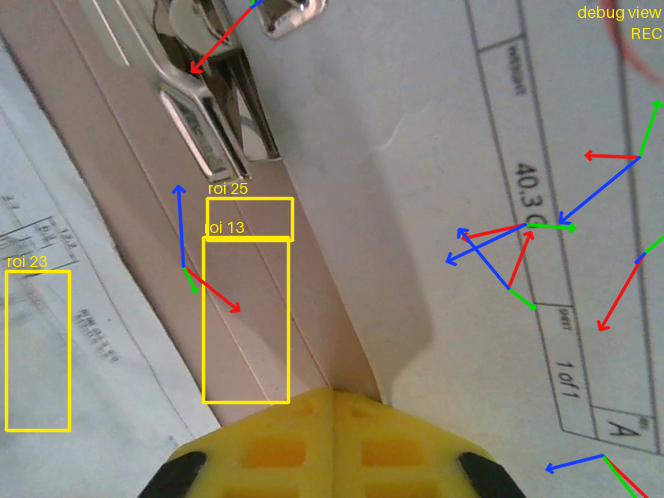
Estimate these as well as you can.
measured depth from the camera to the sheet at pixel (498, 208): 5 centimeters
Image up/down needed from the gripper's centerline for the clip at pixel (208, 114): Up
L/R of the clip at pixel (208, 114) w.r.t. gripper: Left
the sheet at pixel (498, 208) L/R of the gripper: Right
